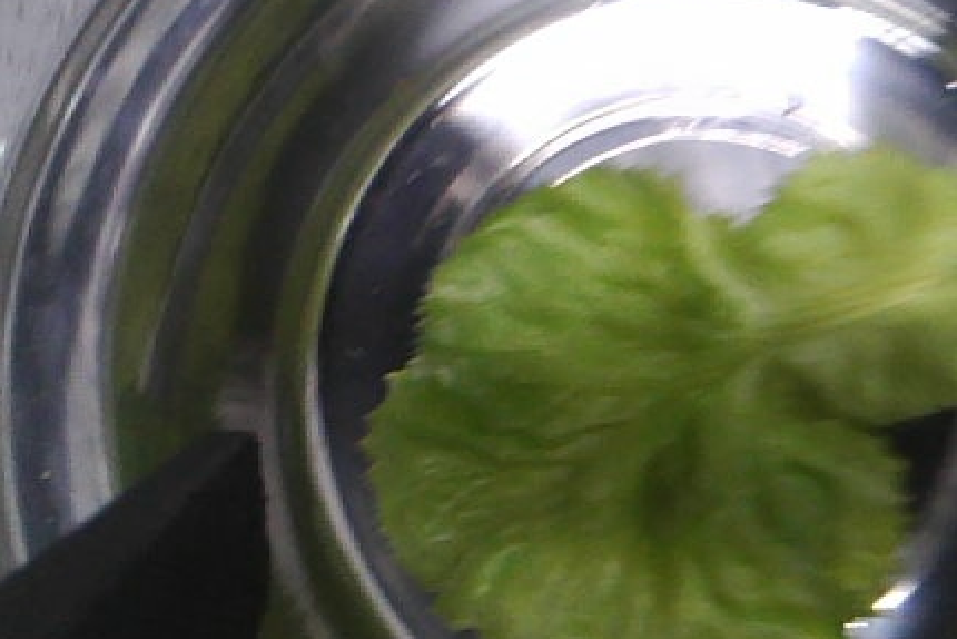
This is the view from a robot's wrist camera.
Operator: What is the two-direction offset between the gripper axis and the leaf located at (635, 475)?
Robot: right by 0.007 m, down by 0.072 m
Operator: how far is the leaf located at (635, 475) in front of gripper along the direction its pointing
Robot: 0.103 m
